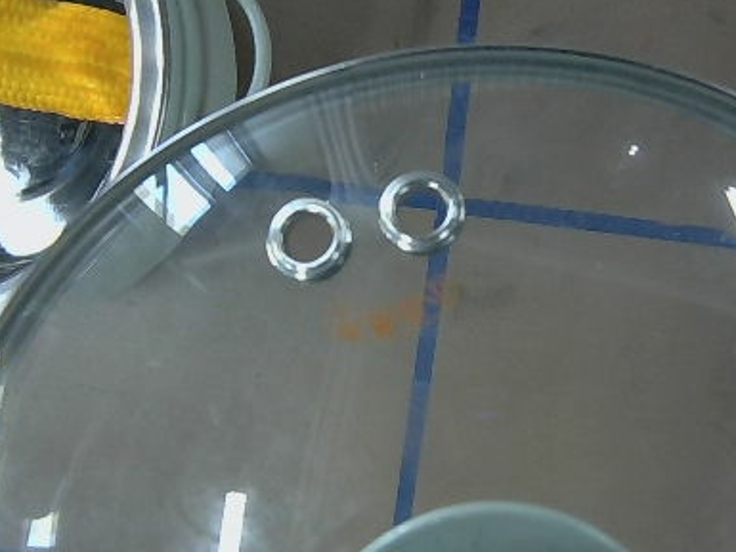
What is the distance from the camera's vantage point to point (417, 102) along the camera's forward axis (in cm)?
20.1

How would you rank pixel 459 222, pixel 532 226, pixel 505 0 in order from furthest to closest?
pixel 505 0 → pixel 532 226 → pixel 459 222

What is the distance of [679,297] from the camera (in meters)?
0.444

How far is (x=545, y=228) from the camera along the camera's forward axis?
442mm

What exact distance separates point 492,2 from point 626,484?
0.874ft

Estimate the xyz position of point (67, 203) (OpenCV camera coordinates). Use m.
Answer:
(-0.147, -0.036, 0.448)

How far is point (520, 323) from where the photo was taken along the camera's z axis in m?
0.465

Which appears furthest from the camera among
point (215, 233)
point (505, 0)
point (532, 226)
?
point (505, 0)

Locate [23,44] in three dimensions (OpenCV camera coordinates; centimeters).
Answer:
(-14.4, -9.7, 38.6)

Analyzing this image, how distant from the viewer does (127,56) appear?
0.386 m

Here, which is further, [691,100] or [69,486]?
[69,486]

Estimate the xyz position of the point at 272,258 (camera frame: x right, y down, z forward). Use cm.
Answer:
(-2.4, -0.4, 22.6)

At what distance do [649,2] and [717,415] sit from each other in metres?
0.221

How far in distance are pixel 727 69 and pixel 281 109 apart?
1.104ft

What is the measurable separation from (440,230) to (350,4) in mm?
254

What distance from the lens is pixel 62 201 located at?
448 mm

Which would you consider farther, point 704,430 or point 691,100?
point 704,430

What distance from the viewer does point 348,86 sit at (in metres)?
0.197

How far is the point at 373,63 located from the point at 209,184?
0.047 metres

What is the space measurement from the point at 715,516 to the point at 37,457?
15.03 inches

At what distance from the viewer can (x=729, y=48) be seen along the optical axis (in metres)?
0.454

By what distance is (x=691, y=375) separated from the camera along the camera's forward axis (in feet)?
1.493

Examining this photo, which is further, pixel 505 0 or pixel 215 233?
pixel 505 0
